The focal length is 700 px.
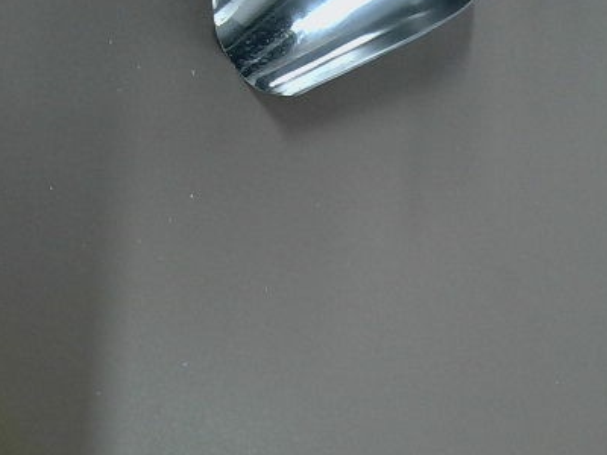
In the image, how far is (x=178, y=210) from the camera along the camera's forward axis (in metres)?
0.359

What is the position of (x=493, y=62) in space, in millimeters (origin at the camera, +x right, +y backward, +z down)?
(100, -373, -86)

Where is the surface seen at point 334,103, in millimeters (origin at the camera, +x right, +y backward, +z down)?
(16, -365, -64)

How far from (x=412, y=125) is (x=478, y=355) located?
12.7 centimetres

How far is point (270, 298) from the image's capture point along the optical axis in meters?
0.364

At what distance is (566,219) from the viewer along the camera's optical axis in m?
0.378

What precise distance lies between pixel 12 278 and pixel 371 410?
19.7 centimetres

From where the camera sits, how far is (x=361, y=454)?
37.0 centimetres

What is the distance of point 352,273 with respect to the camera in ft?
1.205

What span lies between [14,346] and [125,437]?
0.240ft

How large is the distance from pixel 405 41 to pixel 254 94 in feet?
0.263

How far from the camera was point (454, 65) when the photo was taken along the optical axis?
0.371m

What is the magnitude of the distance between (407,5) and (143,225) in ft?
0.558

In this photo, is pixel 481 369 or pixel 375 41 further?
pixel 481 369

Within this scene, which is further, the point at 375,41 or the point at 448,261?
the point at 448,261

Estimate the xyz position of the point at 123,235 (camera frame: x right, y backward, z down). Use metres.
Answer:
(-0.092, -0.356, 0.004)

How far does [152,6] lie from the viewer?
0.357 metres

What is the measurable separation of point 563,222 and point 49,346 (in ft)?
0.908

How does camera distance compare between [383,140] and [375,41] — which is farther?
[383,140]

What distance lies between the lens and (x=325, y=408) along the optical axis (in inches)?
14.46

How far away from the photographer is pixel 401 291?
0.370 m
